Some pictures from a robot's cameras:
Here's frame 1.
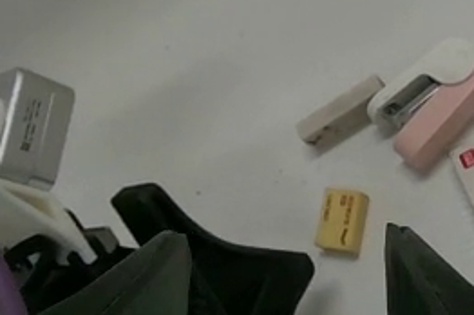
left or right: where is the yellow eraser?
right

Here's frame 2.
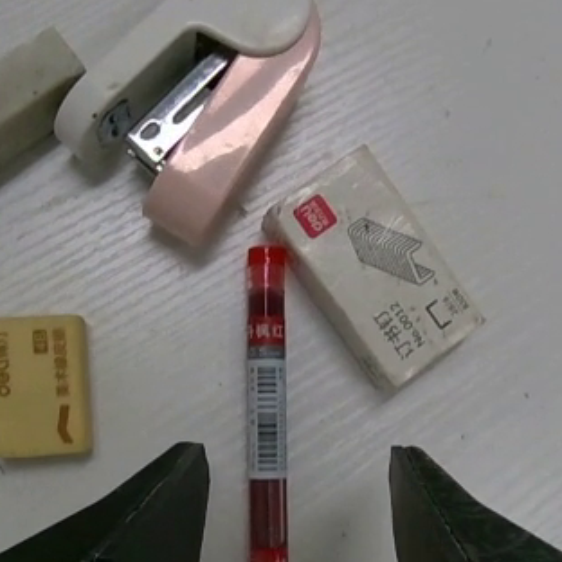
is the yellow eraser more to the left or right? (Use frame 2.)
left

